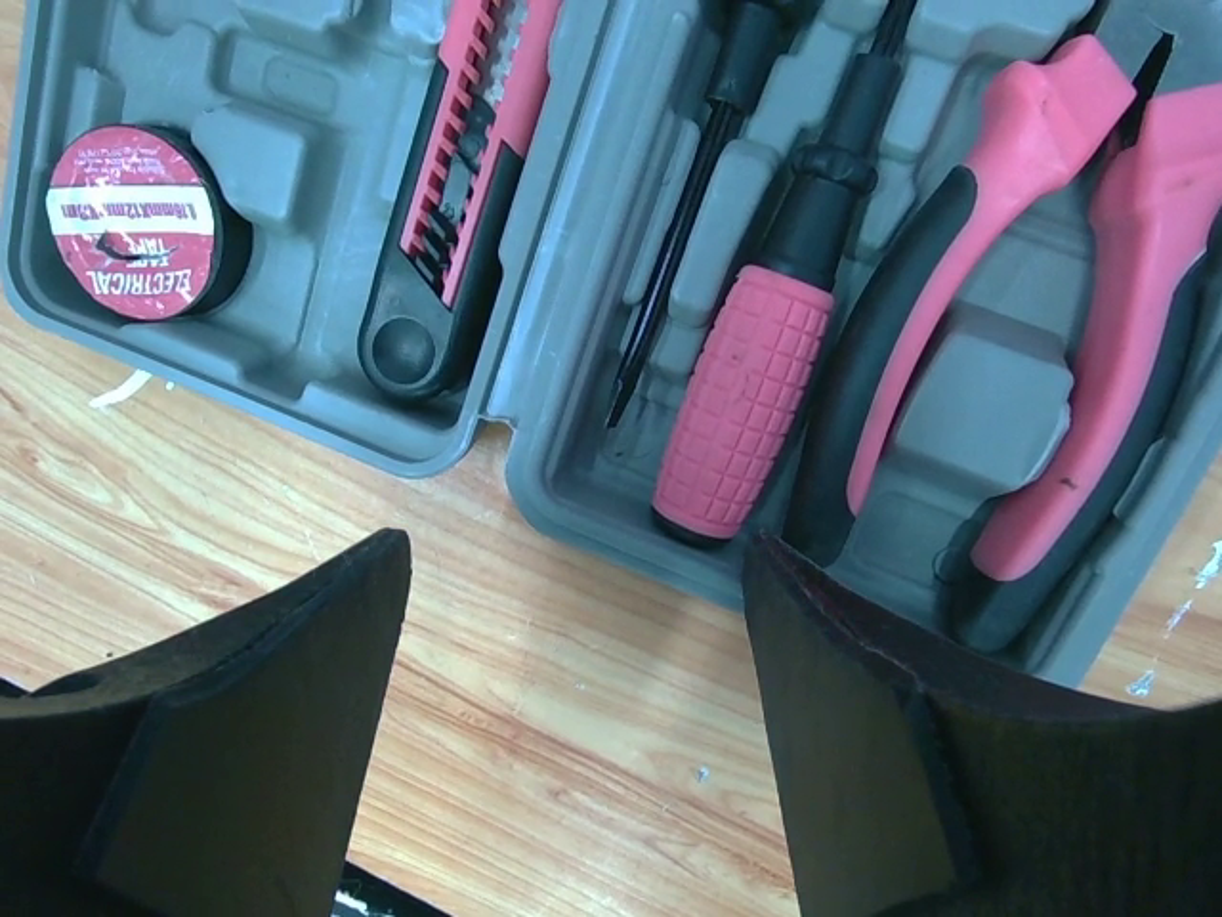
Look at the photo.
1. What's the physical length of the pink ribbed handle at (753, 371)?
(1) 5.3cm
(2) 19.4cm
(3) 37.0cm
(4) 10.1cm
1
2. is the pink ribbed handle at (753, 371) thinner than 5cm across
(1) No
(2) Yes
2
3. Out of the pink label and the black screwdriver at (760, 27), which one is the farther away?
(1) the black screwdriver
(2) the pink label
2
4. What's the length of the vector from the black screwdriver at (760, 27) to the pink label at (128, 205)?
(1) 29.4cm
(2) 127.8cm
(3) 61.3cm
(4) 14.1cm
4
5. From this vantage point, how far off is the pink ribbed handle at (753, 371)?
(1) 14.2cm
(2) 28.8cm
1
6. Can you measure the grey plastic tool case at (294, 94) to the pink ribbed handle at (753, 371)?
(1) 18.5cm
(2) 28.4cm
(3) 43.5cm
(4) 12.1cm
4
